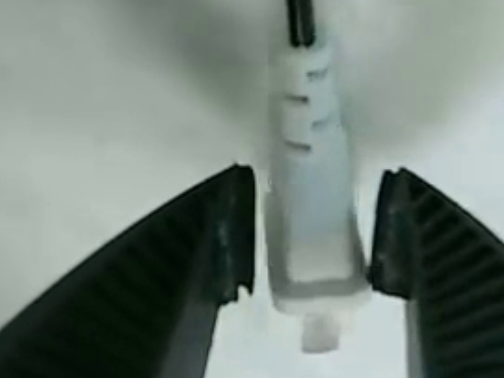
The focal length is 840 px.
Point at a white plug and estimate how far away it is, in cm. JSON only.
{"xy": [311, 229], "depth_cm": 12.1}
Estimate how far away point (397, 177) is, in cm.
12.1
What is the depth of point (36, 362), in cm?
9.1
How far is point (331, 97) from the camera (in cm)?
11.6
